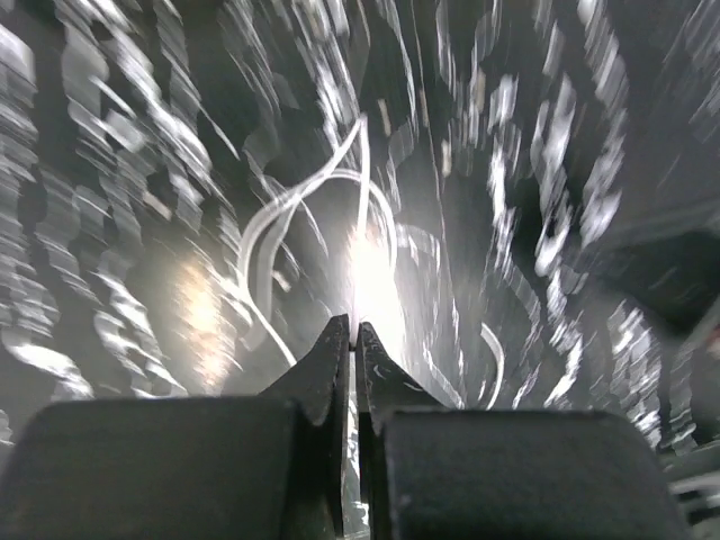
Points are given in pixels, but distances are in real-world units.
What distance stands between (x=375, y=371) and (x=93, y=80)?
10.44 inches

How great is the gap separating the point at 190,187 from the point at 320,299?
10.8 centimetres

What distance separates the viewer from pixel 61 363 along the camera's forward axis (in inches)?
10.87

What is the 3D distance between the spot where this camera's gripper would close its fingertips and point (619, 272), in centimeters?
15.1

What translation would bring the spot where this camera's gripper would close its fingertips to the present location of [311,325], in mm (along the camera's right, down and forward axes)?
(-32, 15, 144)

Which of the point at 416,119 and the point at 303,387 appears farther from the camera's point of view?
the point at 416,119

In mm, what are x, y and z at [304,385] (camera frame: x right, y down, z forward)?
(-11, 22, 87)

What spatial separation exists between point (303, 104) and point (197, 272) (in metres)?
0.126

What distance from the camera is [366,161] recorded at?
283mm

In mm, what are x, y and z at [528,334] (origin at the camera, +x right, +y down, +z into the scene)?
(119, 43, 313)

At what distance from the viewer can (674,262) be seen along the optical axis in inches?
7.93

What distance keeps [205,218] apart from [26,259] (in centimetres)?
11.0

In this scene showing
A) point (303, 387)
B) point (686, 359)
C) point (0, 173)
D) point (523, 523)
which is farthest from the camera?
point (686, 359)

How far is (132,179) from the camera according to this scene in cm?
26.7

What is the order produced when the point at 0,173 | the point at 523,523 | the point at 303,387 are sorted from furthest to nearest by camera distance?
the point at 0,173 > the point at 303,387 > the point at 523,523

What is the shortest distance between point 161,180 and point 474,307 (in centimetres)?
22.0

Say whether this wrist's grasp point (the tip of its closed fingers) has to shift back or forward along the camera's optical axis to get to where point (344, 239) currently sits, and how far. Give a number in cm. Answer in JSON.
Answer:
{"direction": "forward", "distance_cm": 13.9}

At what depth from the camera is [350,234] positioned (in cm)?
28.8

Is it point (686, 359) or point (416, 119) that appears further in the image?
point (686, 359)

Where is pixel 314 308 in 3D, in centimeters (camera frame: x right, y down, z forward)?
(-3.1, 2.3, 29.1)

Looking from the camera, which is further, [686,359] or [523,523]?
[686,359]

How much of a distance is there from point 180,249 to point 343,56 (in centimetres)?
15.8

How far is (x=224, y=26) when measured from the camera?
0.262 metres

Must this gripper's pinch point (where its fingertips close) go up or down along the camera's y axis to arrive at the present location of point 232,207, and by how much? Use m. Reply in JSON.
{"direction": "up", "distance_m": 0.061}

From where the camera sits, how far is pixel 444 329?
30.5 centimetres

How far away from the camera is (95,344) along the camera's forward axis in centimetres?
27.7

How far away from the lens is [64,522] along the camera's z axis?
2.9 centimetres
